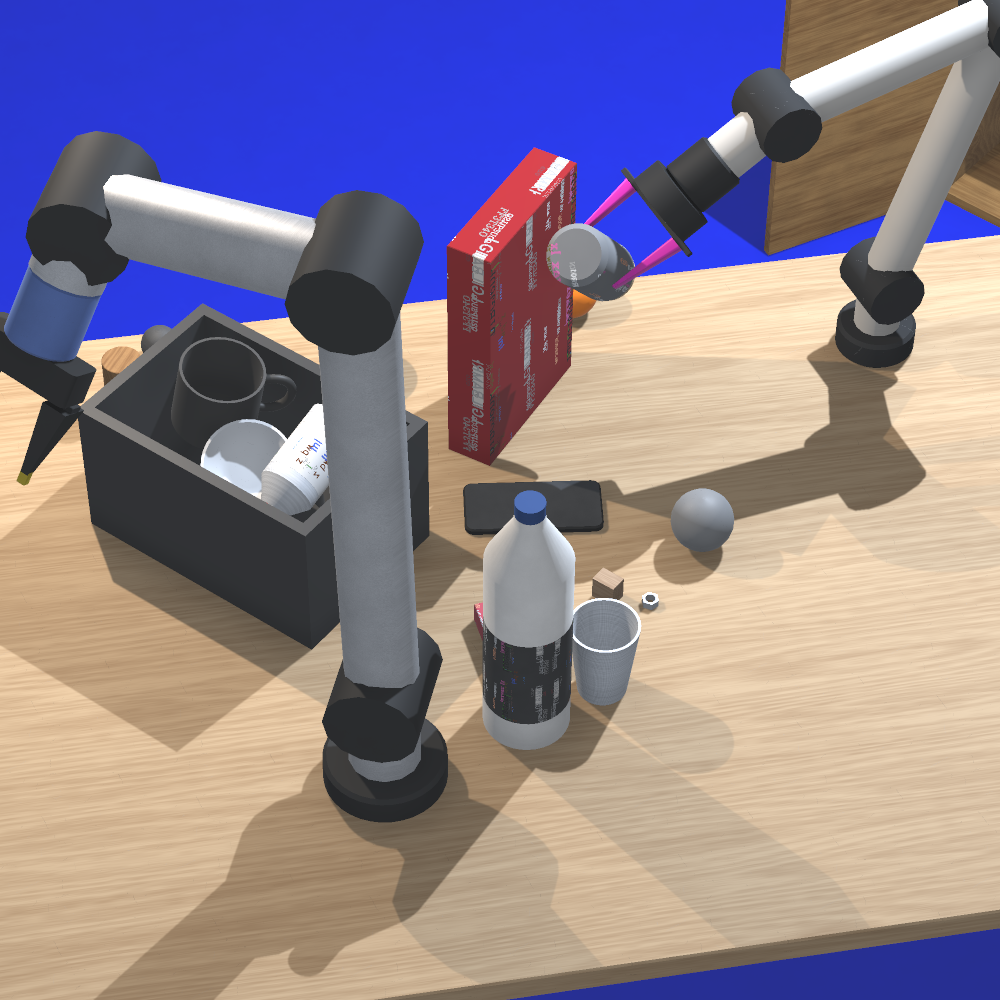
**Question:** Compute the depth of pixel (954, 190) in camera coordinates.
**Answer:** 16.2 ft

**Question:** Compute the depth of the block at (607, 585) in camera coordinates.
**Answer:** 10.6 ft

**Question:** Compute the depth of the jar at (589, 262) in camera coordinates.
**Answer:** 10.4 ft

